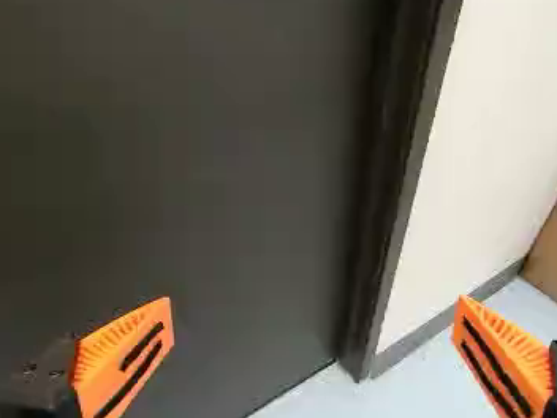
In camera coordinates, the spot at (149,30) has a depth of 37.8 cm.
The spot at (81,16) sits 34.8 cm from the camera.
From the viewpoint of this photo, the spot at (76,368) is 13.0 cm away.
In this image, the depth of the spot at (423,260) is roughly 79.4 cm.
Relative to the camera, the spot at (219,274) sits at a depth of 62.8 cm.
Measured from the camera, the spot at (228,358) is 76.5 cm away.
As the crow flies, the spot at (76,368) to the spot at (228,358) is 68.3 cm.
